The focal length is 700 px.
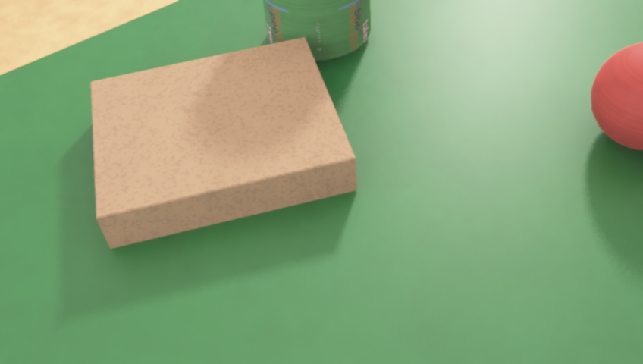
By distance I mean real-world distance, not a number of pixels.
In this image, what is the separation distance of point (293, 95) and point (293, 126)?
29 mm

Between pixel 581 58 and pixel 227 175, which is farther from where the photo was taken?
pixel 581 58

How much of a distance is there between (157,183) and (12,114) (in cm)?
16.9

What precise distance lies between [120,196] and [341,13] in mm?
203

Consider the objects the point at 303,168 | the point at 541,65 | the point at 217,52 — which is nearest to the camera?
the point at 303,168

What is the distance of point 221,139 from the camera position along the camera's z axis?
1.420 feet

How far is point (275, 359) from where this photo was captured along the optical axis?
36.0 centimetres

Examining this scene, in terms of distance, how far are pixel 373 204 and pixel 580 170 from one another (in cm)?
13.1

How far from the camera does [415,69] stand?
0.51 meters

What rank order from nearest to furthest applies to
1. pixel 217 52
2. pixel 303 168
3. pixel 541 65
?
1. pixel 303 168
2. pixel 541 65
3. pixel 217 52

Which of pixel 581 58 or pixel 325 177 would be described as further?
pixel 581 58

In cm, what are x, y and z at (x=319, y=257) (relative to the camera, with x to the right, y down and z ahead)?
(-0.1, 4.3, 40.2)

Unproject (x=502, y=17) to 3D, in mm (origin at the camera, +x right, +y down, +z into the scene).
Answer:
(142, -129, 549)

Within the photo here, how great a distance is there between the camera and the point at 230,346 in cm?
36.7

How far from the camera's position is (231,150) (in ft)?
1.40

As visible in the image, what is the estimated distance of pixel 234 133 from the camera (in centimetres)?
43.6

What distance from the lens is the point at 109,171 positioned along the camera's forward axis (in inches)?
16.54

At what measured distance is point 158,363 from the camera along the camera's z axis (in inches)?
14.28

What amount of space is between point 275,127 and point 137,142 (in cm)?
8.6

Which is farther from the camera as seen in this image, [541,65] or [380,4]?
[380,4]

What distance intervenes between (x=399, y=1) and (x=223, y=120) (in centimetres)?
21.2

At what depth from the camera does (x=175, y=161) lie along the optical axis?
42.2 centimetres

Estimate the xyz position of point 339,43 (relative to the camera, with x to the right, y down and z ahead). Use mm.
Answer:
(13, -101, 511)
